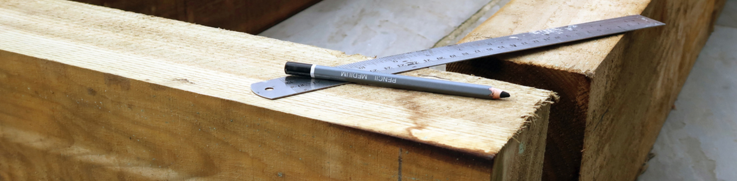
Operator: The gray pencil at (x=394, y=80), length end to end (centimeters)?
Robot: Best guess, 14.4 cm.
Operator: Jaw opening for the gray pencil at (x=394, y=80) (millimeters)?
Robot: My estimate is 7 mm.
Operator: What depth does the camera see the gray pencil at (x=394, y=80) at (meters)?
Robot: 0.488 m or so.
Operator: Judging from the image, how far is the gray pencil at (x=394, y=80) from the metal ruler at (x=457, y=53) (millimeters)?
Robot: About 101 mm.
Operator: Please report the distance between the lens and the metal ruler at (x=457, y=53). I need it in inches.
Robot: About 22.6 in.
